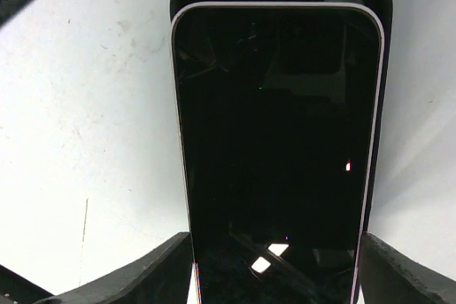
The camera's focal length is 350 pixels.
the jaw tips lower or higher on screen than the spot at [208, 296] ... higher
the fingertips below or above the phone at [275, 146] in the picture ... below
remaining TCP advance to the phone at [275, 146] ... 0.7 in
